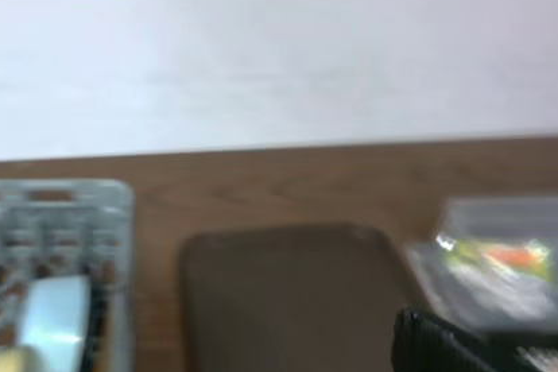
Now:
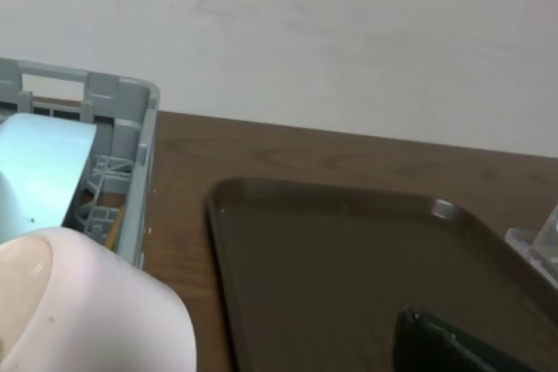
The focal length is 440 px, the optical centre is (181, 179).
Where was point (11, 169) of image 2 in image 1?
[40, 343]
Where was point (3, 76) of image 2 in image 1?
[11, 191]
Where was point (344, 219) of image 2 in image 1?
[281, 254]
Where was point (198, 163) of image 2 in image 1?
[171, 213]
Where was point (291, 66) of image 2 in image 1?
[242, 108]
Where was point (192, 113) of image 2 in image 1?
[165, 152]
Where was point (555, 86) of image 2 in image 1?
[476, 88]
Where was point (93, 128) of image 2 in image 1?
[83, 287]
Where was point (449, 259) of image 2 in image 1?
[357, 281]
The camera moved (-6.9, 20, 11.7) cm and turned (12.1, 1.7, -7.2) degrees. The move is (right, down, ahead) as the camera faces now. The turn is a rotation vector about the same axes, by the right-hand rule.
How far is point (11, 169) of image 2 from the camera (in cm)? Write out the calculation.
In image 1: (40, 343)
Lens distortion: small
Without the rotation = (40, 343) rotated by (-12.1, -1.7, 7.2) degrees = (-19, 439)
Shift in y = 439 - 169 = 270 px
Pixels from centre = 439 - 179 = 260 px
Depth = (focal length × move down - pixels from centre × move ahead) / shift = (440 × 20 - 260 × 11.7) / 270 = (8800 - 3042) / 270 = 5758 / 270 = 21.3 cm
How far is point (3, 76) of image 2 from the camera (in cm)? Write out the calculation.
In image 1: (11, 191)
Lens distortion: small
Without the rotation = (11, 191) rotated by (-12.1, -1.7, 7.2) degrees = (-15, 263)
Shift in y = 263 - 76 = 187 px
Pixels from centre = 263 - 179 = 84 px
Depth = (focal length × move down - pixels from centre × move ahead) / shift = (440 × 20 - 84 × 11.7) / 187 = (8800 - 982.8) / 187 = 7817.2 / 187 = 41.8 cm
